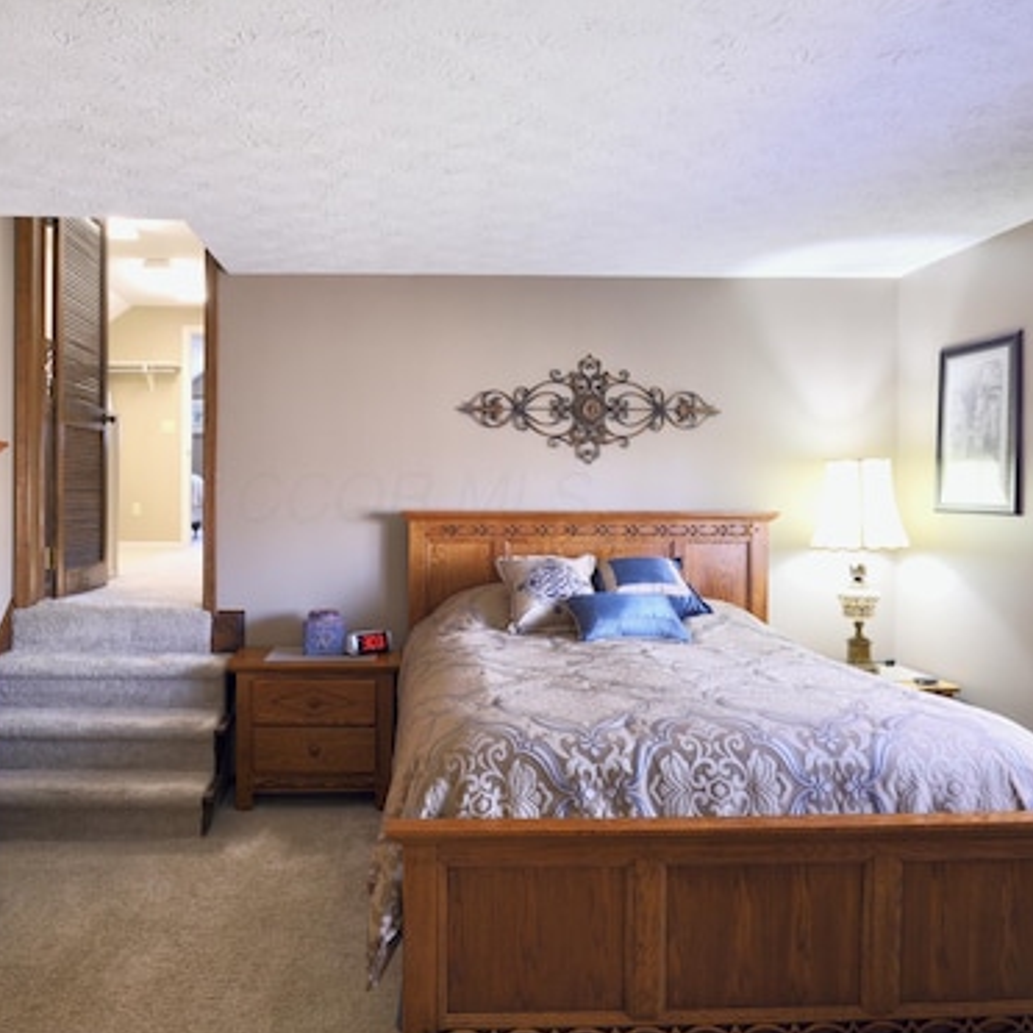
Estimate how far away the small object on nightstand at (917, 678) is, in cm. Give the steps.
Edges: (875, 665), (960, 693)
Real size ≈ 37.4 cm
Size in pixels = √((960 − 875)² + (693 − 665)²) = 89 px
Focal length ≈ 870 px
Depth = focal length × real size ÷ size in pixels = 870 × 37.4 ÷ 89 = 365.6 cm
